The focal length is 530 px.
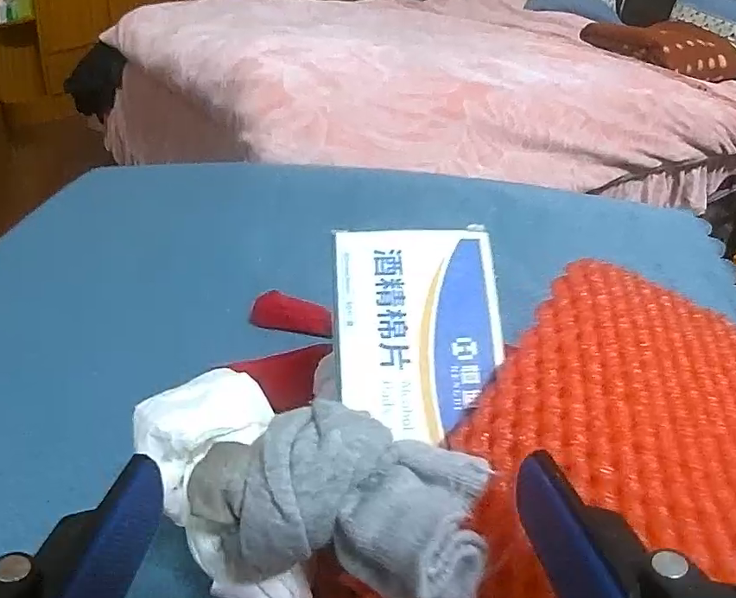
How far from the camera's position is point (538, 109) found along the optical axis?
69.6 centimetres

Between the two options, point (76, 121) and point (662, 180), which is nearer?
point (662, 180)

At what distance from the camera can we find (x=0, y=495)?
17.7 centimetres

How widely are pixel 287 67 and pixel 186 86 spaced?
23.9 cm

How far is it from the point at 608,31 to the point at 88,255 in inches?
66.08

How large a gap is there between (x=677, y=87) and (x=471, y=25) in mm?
658

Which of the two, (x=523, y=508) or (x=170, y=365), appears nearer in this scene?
(x=523, y=508)

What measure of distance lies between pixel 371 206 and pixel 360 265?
0.771 feet

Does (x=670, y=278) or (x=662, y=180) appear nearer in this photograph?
(x=670, y=278)

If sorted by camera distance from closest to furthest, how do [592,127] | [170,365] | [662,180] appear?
[170,365] → [592,127] → [662,180]

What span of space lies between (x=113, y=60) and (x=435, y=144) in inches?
49.33

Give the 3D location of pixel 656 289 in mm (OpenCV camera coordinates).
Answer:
(107, -4, 175)

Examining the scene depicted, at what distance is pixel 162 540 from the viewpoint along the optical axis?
174 millimetres

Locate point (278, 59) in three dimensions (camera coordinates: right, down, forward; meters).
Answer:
(-0.113, -0.312, 0.632)

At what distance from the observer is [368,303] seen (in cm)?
16.9

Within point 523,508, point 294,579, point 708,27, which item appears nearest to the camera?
point 523,508

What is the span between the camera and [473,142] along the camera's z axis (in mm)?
633

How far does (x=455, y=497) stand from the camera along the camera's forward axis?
4.73 inches

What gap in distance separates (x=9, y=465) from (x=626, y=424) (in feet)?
0.799

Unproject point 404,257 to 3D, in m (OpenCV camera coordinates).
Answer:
(0.012, -0.014, 0.176)

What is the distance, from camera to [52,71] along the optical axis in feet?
7.498

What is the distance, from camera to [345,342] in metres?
0.164

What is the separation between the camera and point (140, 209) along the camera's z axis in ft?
1.288
